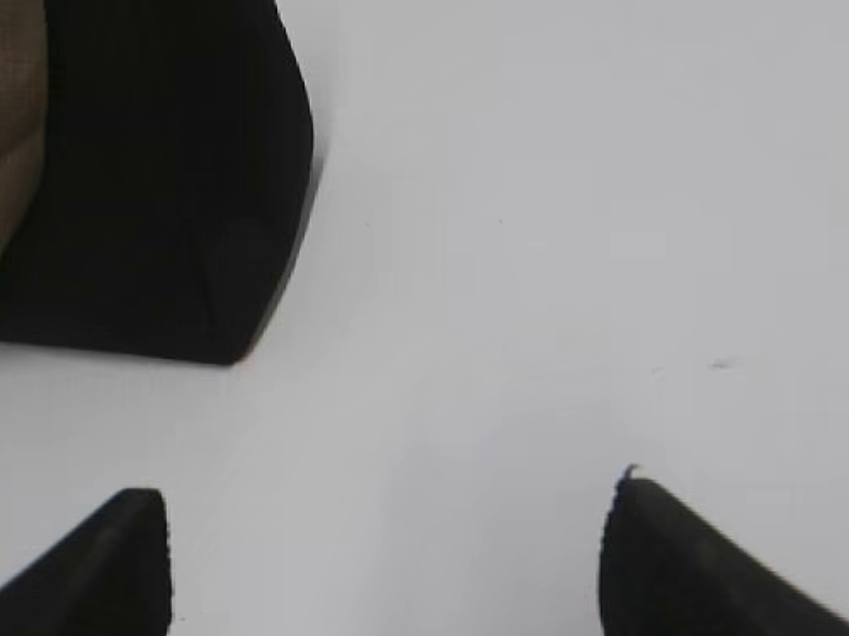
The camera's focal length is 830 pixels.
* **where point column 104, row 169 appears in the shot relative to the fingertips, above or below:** above
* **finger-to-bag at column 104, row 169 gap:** 10.5 inches
